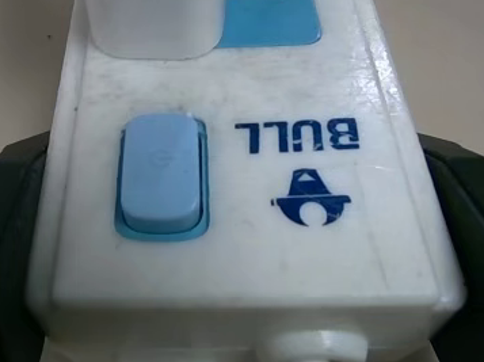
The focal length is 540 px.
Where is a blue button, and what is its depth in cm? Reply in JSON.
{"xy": [159, 182], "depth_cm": 7.2}
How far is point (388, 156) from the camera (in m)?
0.076
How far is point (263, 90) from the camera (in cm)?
8.5
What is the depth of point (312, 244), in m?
0.069
